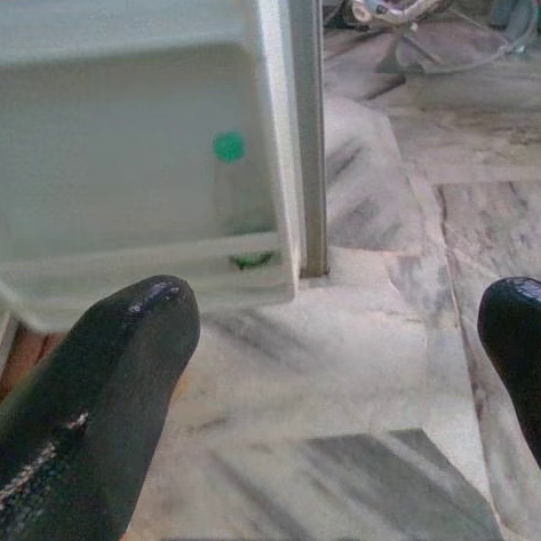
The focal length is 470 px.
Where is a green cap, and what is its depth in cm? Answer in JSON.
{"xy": [228, 145], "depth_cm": 45.1}
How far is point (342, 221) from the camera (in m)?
1.109
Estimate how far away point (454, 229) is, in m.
1.080
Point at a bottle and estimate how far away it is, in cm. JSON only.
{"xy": [235, 168], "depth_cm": 47.6}
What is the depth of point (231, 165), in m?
0.474
